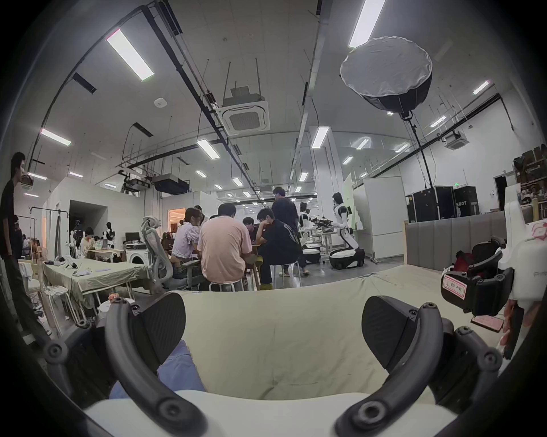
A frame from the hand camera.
The photo places the spot at (371,205) at a depth of 2.98 metres.
The z-distance from the camera to the spot at (276,98) is 4.28 metres.
In this photo, of the spot at (275,129) and the spot at (208,175), the one closer to the camera is the spot at (275,129).
The depth of the spot at (307,154) is 7.20 metres.
Of the spot at (398,264) and the spot at (218,87), the one in front from the camera's view is the spot at (398,264).
The estimated distance from the spot at (276,98) to the spot at (307,154) is 3.39 metres.
The vector from the spot at (218,87) to the spot at (275,129) has a length of 3.10 metres.
